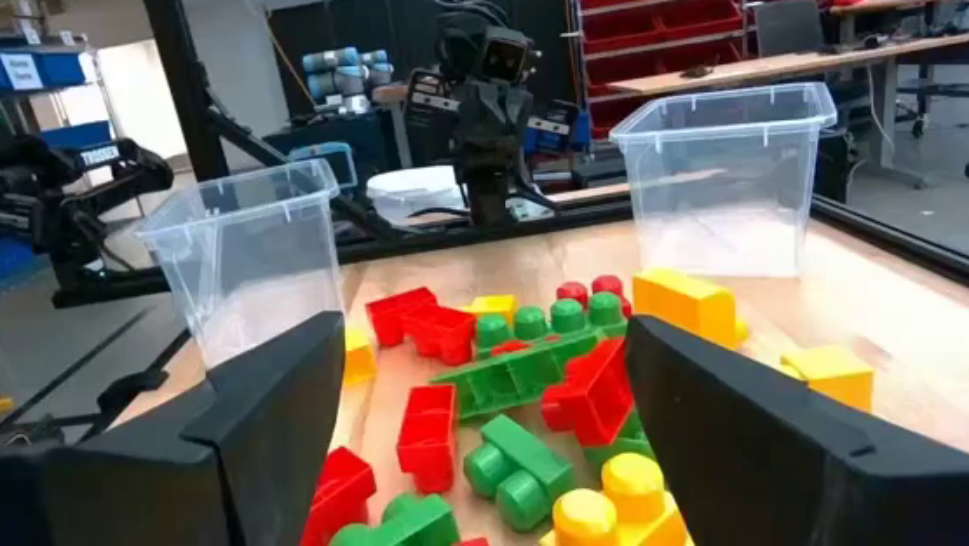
Operator: Is the small red block at <426, 440> the wrong answer to 'which is more to the right in this image, the small red block at <426, 440> or the small yellow studded plastic block at <628, 517>?'
A) no
B) yes
Robot: B) yes
Operator: A person stands opposite the camera, facing it. Is 'reach right from the small yellow studded plastic block at <628, 517>' the right advice for getting the small red block at <426, 440>?
A) yes
B) no
Robot: A) yes
